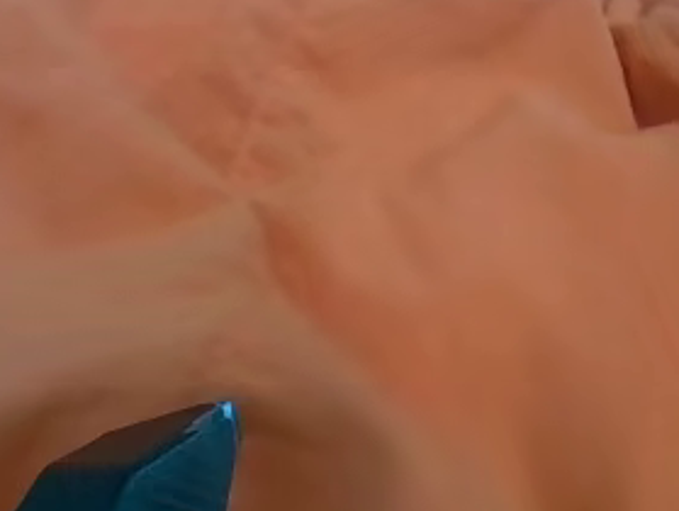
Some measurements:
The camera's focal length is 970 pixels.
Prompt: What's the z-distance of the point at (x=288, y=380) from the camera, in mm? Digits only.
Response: 106

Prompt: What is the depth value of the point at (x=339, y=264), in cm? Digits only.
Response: 15.2

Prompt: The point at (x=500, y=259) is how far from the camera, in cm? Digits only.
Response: 15.6

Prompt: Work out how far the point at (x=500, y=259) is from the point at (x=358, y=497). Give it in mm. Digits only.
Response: 65

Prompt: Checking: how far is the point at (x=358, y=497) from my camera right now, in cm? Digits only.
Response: 10.1

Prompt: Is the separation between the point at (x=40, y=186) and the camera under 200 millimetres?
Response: yes

